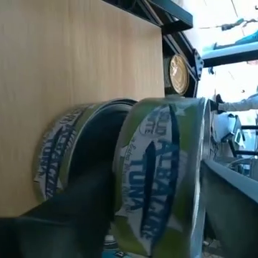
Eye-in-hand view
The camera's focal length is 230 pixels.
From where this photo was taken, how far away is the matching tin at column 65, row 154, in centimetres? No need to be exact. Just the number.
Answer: 11
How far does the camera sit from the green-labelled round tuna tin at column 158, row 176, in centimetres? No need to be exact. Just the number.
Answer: 9
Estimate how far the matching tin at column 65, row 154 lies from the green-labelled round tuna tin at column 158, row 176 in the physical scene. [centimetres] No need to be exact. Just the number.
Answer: 5
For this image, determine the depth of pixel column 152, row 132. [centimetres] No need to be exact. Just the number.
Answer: 9
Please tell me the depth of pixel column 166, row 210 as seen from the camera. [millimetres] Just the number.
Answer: 85
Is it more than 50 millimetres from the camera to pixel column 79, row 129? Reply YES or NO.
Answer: YES.
